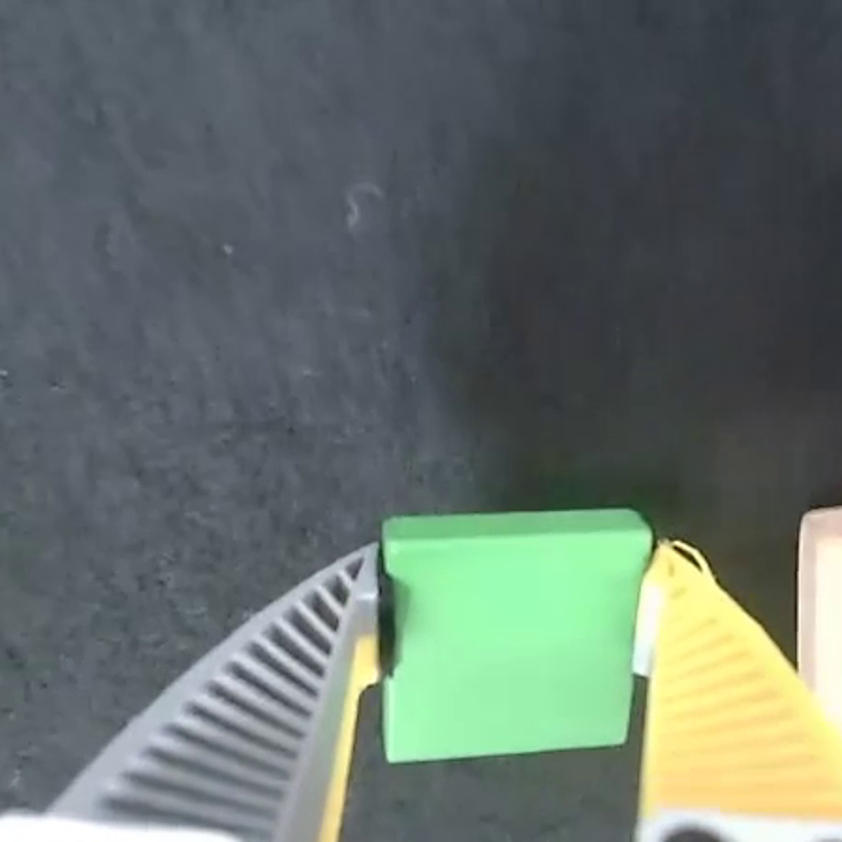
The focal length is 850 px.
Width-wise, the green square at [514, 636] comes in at 3.6 cm.
